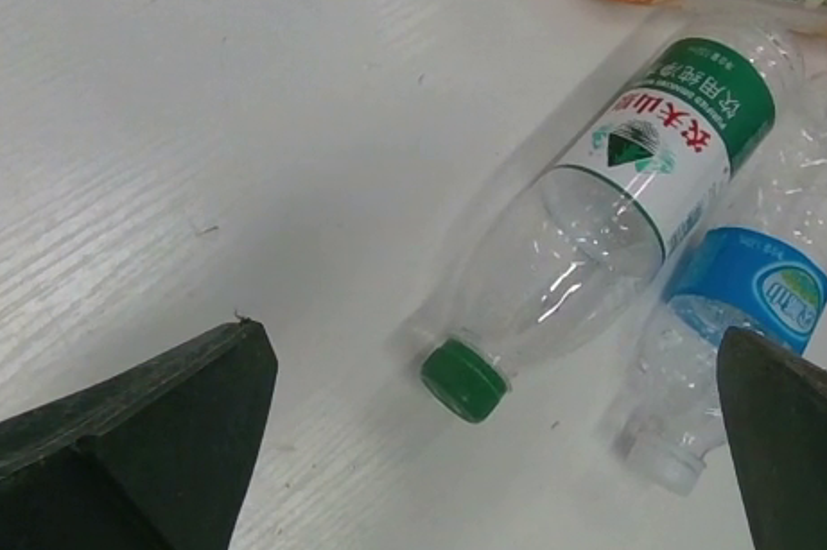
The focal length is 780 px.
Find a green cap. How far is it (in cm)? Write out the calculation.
Pixel: (465, 384)
Edges: (434, 351), (492, 409)
Size in pixels = sqrt((492 - 434)^2 + (409 - 351)^2) = 82 px
True size: about 3.1 cm
Distance = focal length * true size / size in pixels = 780 * 3.1 / 82 = 29.5 cm
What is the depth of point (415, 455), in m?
0.32
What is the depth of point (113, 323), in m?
0.28
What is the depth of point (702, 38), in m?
0.34
